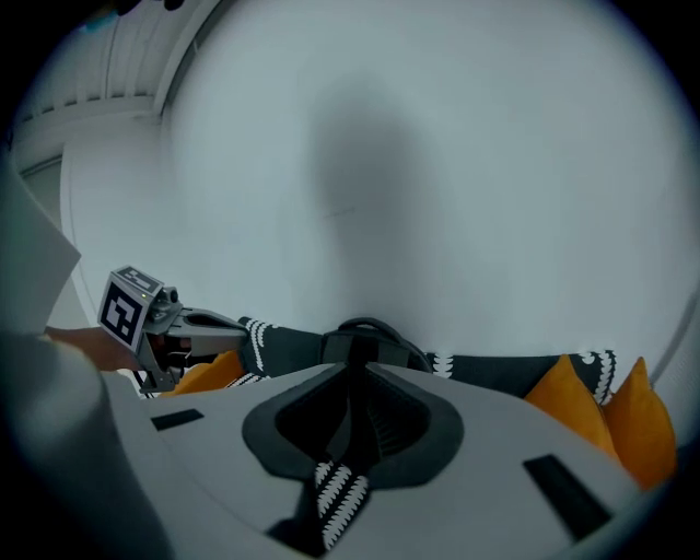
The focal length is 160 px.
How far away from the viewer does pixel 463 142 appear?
19.4 centimetres

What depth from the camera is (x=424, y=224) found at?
0.274 m

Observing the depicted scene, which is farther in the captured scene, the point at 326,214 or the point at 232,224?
the point at 232,224

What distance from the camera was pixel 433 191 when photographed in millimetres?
249

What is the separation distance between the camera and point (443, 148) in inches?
8.37

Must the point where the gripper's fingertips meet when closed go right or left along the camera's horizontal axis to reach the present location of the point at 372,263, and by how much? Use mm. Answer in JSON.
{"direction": "right", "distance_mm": 51}

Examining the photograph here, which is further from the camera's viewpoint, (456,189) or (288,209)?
(288,209)

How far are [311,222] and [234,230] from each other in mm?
351

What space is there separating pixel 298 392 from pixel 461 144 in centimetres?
36.8

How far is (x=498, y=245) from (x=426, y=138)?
223 mm

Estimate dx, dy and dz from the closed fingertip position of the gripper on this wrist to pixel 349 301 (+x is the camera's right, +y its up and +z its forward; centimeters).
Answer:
(0.1, -0.1, 30.6)

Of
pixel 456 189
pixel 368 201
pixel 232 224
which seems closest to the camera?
pixel 456 189

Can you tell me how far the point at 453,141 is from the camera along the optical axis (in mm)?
200

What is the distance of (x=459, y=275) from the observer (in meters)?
0.276

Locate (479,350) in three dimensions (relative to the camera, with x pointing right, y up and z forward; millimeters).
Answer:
(288, -159, 301)

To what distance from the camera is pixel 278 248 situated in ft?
1.497

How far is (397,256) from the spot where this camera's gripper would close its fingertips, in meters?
0.255

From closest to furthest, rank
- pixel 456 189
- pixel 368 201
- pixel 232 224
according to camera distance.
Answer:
1. pixel 456 189
2. pixel 368 201
3. pixel 232 224

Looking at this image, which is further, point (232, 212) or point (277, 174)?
point (232, 212)

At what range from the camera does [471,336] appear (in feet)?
0.989

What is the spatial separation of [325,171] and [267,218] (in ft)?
0.753

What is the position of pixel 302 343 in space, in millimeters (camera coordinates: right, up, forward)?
(-163, -212, 514)

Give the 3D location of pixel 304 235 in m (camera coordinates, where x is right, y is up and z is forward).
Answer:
(-0.119, 0.113, 0.403)

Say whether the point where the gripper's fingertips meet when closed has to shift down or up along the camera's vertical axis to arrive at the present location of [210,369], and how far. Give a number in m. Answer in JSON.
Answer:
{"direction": "down", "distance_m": 0.393}

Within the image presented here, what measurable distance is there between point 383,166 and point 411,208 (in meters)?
0.094

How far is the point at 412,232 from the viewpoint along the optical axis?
28.9 cm

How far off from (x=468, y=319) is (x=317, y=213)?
403 mm
